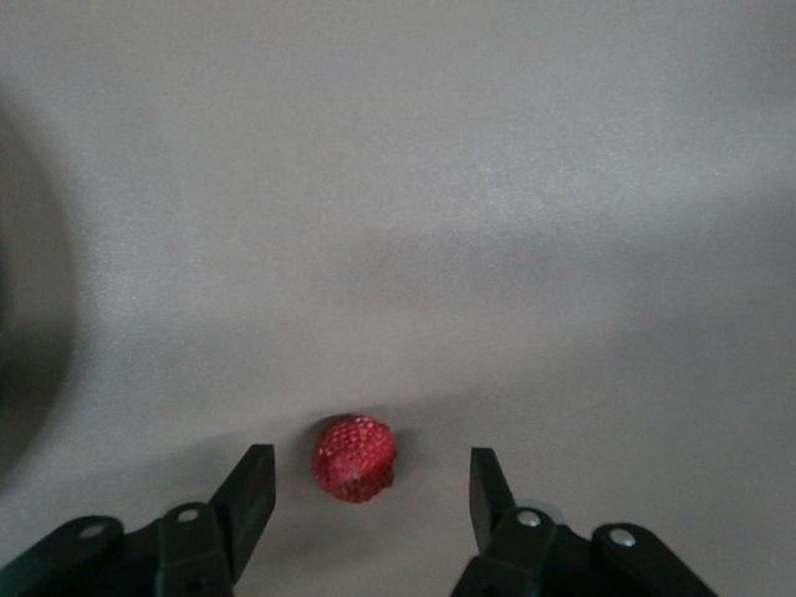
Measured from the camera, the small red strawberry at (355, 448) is 0.165 m away.
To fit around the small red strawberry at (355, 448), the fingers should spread 0.028 m.
